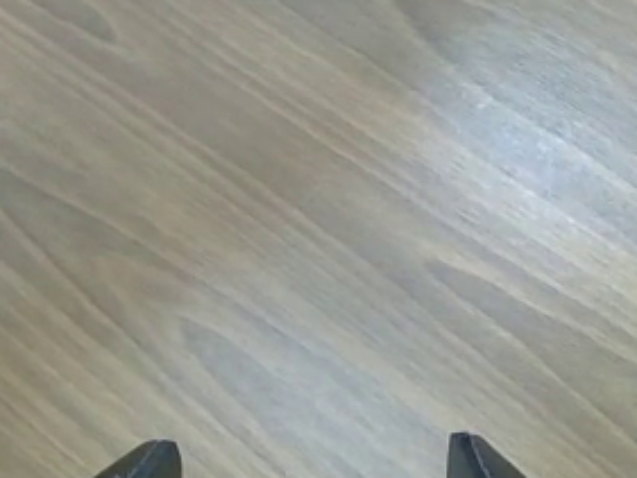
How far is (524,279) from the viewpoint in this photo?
0.913 feet

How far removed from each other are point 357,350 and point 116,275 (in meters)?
0.096

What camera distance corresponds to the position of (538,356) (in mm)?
274

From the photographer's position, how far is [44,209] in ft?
1.133

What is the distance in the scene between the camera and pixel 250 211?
1.032 ft

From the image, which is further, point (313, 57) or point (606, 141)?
point (313, 57)

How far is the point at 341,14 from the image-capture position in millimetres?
311

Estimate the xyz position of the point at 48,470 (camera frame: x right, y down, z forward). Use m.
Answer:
(-0.102, 0.087, 0.332)

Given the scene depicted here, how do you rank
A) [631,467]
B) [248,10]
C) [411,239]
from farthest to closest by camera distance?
[248,10]
[411,239]
[631,467]

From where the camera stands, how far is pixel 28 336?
342 mm

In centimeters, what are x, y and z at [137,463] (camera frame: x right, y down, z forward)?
(-2.6, 3.2, 12.6)

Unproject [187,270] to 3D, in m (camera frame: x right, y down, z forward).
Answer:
(-0.047, 0.012, 0.321)

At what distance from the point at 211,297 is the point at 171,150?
0.182ft

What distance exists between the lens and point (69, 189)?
0.342 meters

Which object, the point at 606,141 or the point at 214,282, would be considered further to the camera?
the point at 214,282

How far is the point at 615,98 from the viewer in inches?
10.85

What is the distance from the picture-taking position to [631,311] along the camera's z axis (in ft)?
0.873

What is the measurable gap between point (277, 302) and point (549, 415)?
0.098 m

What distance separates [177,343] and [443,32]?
0.139 m

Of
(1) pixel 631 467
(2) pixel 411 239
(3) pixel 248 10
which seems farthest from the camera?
(3) pixel 248 10

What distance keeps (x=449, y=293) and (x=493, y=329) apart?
1.8 centimetres

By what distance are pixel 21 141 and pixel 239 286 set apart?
0.357 ft
